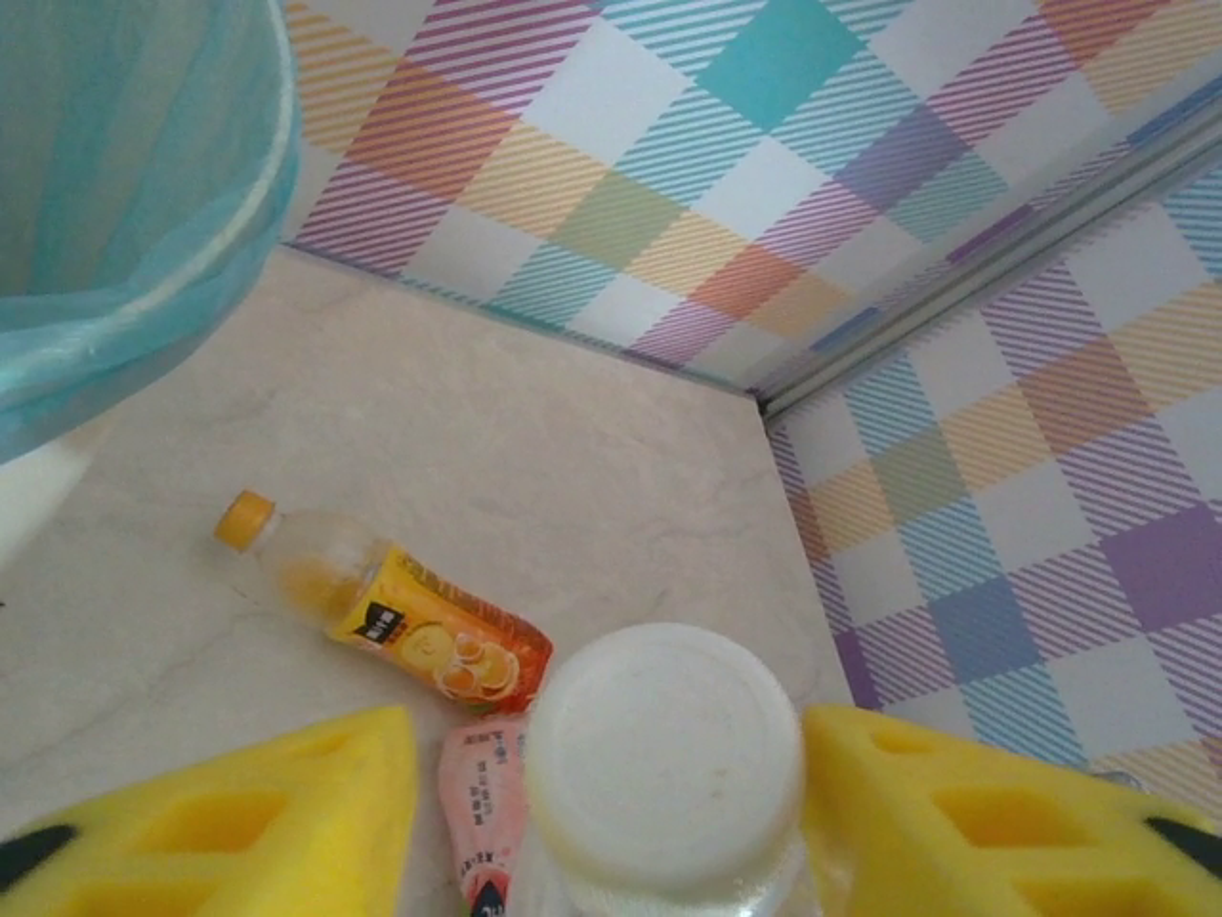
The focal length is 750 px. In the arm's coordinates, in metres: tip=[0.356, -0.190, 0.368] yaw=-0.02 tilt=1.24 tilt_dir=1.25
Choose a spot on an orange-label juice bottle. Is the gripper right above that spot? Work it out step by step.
Orange-label juice bottle: at (392, 616)
Going straight down, the gripper lands at: (606, 744)
Offset right in the image ≈ 0.094 m (as if seen from straight overhead; perspective puts the point's pixel left of the landing spot)
Offset up in the image ≈ 0.158 m
Image right, in the arm's axes = (cos(yaw), sin(yaw)) = (cos(-0.02), sin(-0.02)) = (1.000, -0.020)
Image up, in the arm's axes = (-sin(yaw), cos(yaw)) = (0.020, 1.000)
Move = offset right × image right + offset up × image up = 0.094 × (1.000, -0.020) + 0.158 × (0.020, 1.000) = (0.097, 0.156) m
Target = tip + move = (0.356, -0.190) + (0.097, 0.156) = (0.453, -0.034) m
Length of the move = √(0.097² + 0.156²) = 0.184 m
Lined up (within 0.02 m)? 0.184 ≥ 0.02, so no
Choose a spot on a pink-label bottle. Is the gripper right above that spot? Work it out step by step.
Pink-label bottle: at (484, 810)
Going straight down, the gripper lands at: (606, 744)
Offset right in the image ≈ 0.166 m (as if seen from straight overhead; perspective puts the point's pixel left of the landing spot)
Offset up in the image ≈ 0.070 m (as if seen from straight overhead; perspective puts the point's pixel below the landing spot)
Image right, in the arm's axes = (cos(yaw), sin(yaw)) = (cos(-0.02), sin(-0.02)) = (1.000, -0.020)
Image up, in the arm's axes = (-sin(yaw), cos(yaw)) = (0.020, 1.000)
Move = offset right × image right + offset up × image up = 0.166 × (1.000, -0.020) + 0.070 × (0.020, 1.000) = (0.167, 0.067) m
Target = tip + move = (0.356, -0.190) + (0.167, 0.067) = (0.523, -0.123) m
Length of the move = √(0.167² + 0.067²) = 0.180 m
Lined up (within 0.02 m)? 0.180 ≥ 0.02, so no
